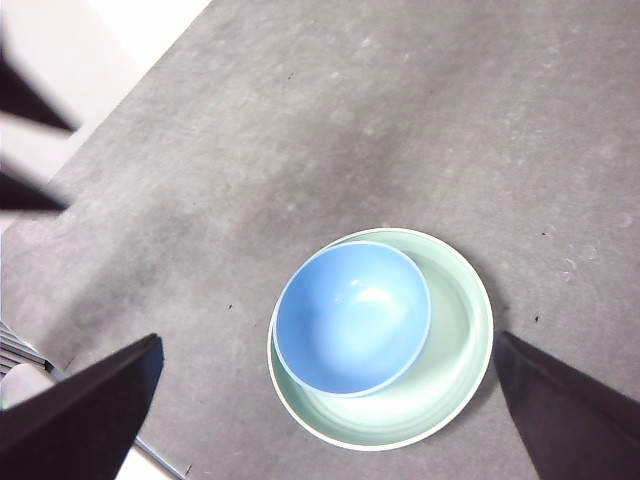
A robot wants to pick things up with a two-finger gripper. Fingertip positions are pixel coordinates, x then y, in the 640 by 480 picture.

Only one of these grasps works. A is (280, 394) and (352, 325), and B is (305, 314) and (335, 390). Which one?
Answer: A

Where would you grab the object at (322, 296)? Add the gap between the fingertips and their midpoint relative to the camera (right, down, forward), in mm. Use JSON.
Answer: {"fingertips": [[283, 377], [354, 322]], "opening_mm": 76, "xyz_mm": [-7, 96, 387]}

